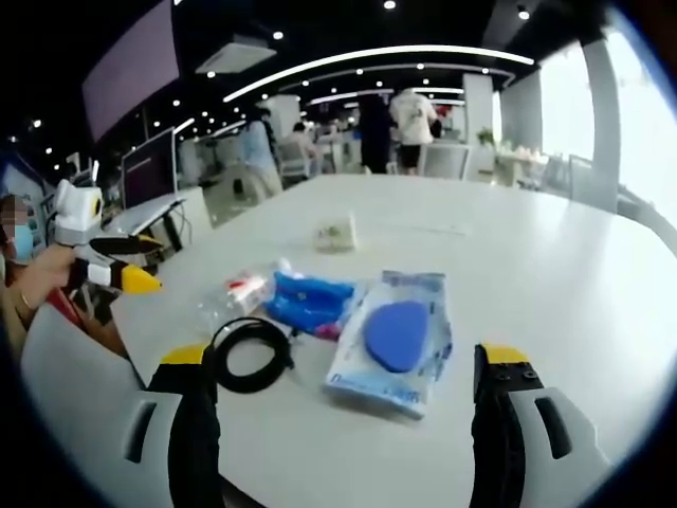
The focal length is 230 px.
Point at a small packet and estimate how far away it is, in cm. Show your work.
Pixel: (334, 233)
Edges: (314, 234), (355, 234)
Apparent size = 355 - 314 = 41 px
True size ≈ 8.2 cm
Distance from the camera = focal length × true size / apparent size = 230 × 8.2 / 41 = 46.0 cm
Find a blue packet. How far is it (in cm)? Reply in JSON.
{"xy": [309, 300], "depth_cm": 31.0}
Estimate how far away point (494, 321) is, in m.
0.245
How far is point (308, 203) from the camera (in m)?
0.772
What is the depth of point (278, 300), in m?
0.315
